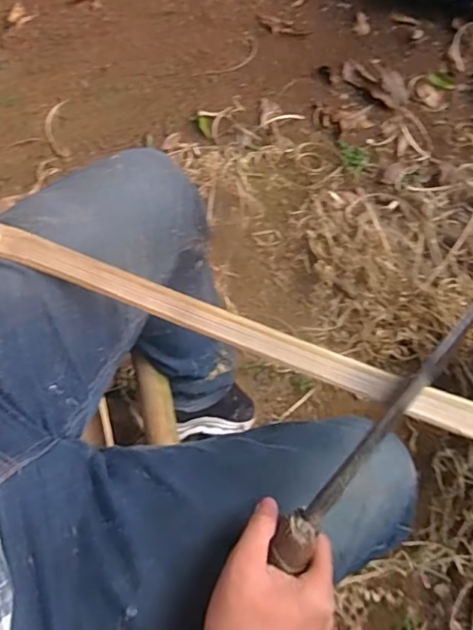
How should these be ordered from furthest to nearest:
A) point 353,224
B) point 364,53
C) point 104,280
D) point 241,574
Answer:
1. point 364,53
2. point 353,224
3. point 104,280
4. point 241,574

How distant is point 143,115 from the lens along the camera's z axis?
1131mm

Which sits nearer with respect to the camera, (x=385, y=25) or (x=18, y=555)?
(x=18, y=555)

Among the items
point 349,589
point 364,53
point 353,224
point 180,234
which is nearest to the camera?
point 180,234

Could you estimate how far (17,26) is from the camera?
1.184 meters

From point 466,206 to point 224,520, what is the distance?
32.68 inches

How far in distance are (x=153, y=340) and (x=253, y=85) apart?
2.478 feet

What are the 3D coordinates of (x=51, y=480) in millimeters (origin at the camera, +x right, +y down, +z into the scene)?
(-142, 123, 425)

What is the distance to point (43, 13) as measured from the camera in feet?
3.898

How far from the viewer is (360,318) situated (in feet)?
3.298

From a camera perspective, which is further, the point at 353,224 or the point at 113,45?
the point at 113,45

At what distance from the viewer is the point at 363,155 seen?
1.087 meters

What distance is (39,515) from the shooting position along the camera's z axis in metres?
0.409

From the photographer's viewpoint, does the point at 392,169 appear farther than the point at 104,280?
Yes

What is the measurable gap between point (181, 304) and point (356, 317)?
64.7 cm

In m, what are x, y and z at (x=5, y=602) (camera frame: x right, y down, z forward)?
(-0.139, 0.169, 0.348)

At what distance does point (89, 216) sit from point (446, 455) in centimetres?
77.3

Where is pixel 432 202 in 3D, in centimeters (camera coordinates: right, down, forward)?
(42.5, -24.5, 103.1)

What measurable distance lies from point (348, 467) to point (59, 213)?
33.4 centimetres

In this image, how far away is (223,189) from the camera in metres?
1.075

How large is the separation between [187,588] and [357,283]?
0.699 meters

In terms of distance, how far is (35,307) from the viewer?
446 mm

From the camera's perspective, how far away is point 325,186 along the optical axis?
1069 millimetres
